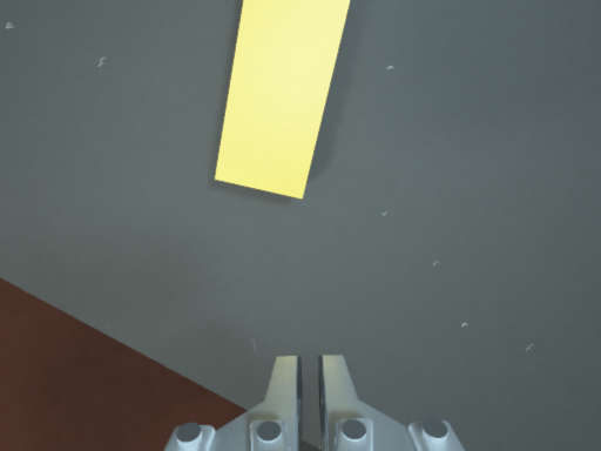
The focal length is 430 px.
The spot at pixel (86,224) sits 21 centimetres from the camera.
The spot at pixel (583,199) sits 20 centimetres from the camera.
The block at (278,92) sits 17 centimetres from the camera.
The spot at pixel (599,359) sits 24 centimetres from the camera.
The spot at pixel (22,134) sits 20 centimetres from the camera.
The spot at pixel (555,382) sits 24 centimetres from the camera.
